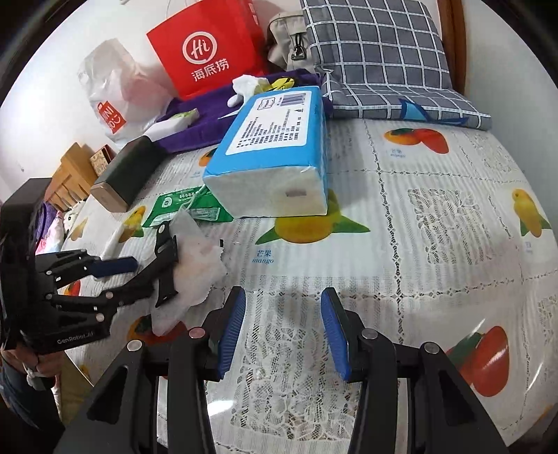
### For this image, determine the depth of the worktop @ column 436, row 217. Report lengths in cm.
14.5

### Please tell me the depth of the crumpled white tissue @ column 195, row 269 as seen from the camera. Report lengths in cm.
16.8

### farther from camera: pixel column 404, row 130 than pixel column 264, row 297?
Yes.

### Estimate depth: pixel column 313, row 100. Report lengths in cm.
18.2

### How far are the crumpled white tissue @ column 195, row 269 and pixel column 337, row 289 from each other in cm?
11.4

